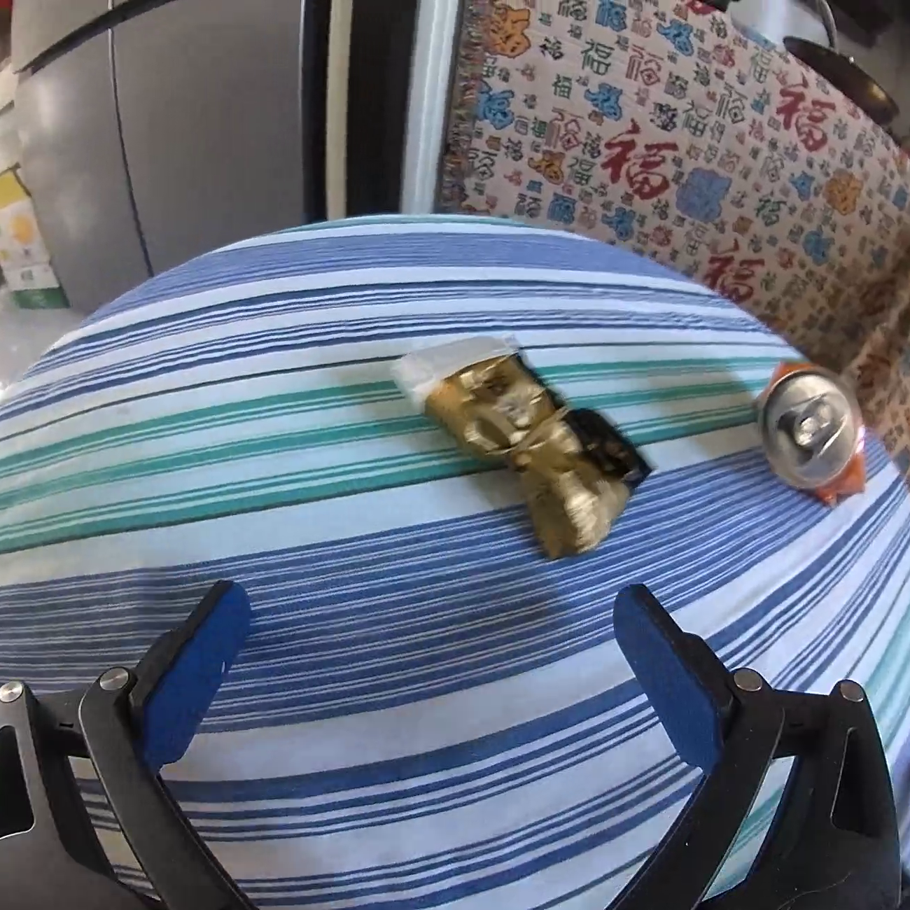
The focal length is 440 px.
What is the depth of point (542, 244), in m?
0.29
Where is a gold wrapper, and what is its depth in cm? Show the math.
Location: (498, 412)
Opposite edges: (473, 364), (610, 526)
Size in the image = sqrt((610 - 473)^2 + (526 - 364)^2) = 212 px
True size: about 7.8 cm
Depth = focal length * true size / size in the image = 440 * 7.8 / 212 = 16.2 cm
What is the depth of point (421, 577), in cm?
14.2
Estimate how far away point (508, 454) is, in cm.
15.1
